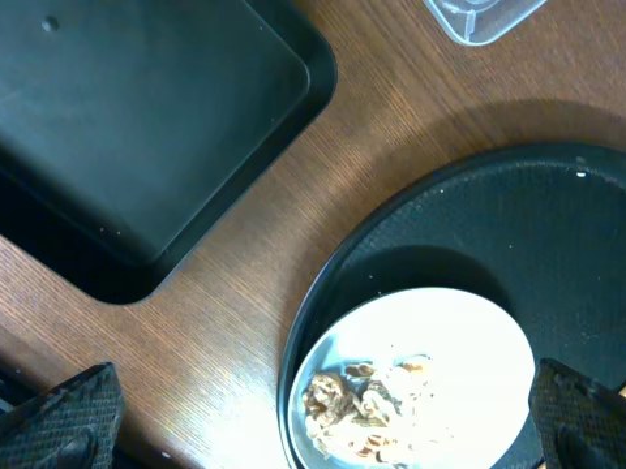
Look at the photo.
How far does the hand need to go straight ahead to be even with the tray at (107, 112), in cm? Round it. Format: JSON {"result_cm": 18}
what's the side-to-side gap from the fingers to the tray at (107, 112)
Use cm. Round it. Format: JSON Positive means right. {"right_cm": -13}
